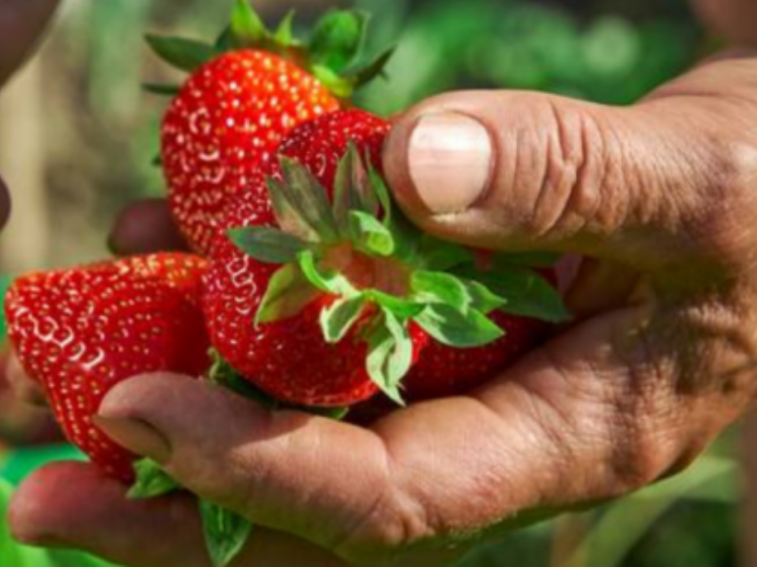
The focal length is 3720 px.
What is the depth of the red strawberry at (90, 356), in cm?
57.0
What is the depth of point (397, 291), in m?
0.531
